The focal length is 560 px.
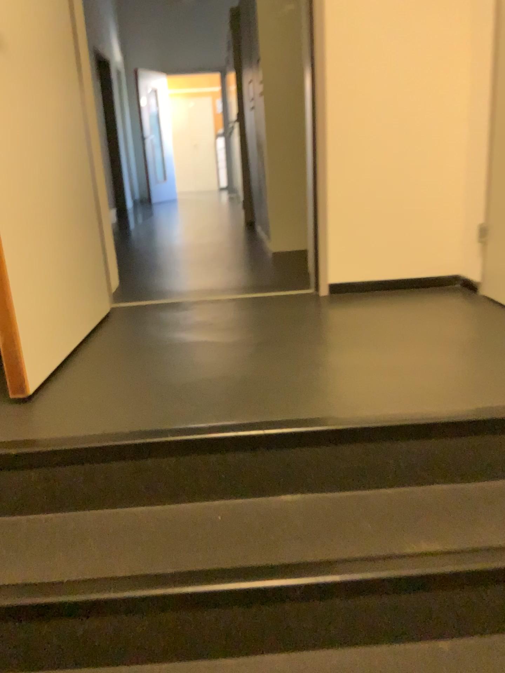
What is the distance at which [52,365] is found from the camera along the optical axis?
5.34 feet

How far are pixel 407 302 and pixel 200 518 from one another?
4.38 feet

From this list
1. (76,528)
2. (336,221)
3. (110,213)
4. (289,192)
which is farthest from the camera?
(289,192)

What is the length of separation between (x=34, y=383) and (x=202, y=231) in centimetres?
326

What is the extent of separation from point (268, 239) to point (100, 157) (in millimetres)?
1634

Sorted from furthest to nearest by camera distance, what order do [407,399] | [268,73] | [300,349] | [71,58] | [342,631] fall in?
[268,73]
[71,58]
[300,349]
[407,399]
[342,631]

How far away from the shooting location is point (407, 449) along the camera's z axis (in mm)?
1271

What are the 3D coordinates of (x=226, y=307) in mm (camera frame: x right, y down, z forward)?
(-103, -88, 2303)

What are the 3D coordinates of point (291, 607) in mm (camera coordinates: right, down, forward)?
(77, 529, 1072)

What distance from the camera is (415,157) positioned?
229cm

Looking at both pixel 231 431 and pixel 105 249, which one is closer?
pixel 231 431

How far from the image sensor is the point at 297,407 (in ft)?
4.44

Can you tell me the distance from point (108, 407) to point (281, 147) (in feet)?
9.02

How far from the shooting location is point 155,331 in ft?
6.66

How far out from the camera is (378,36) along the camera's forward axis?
7.05ft

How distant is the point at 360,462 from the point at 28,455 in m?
0.74

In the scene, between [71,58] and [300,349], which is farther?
[71,58]

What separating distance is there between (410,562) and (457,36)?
196cm

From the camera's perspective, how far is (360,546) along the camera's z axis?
1.12m

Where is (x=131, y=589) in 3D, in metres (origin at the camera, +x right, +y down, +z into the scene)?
(-0.23, 0.49, 1.07)

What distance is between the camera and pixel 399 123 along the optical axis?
2246 mm

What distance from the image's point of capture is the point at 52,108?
5.66 feet

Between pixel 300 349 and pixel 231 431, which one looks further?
pixel 300 349
